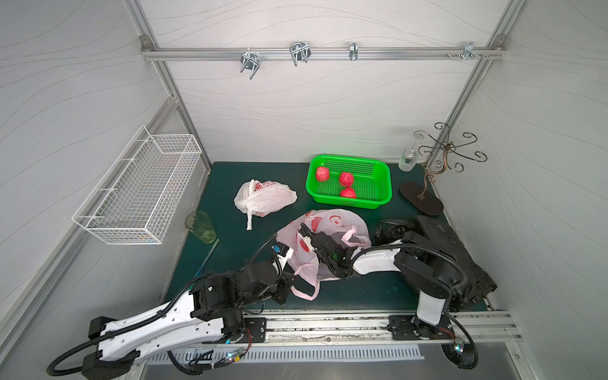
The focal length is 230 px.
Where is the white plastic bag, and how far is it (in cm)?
(262, 199), 94.8 cm
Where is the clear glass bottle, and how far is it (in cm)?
(408, 160), 97.2 cm
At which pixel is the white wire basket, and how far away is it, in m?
(158, 169), 0.779 m
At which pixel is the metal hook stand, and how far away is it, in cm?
(449, 148), 85.6 cm
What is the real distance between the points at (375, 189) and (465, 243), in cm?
44.1
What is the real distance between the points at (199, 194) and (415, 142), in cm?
103.4
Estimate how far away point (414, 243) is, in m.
0.516
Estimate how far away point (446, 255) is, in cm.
50.9
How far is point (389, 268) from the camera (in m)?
0.553
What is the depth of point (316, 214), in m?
0.845
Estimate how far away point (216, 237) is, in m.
0.964
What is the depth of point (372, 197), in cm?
109.9
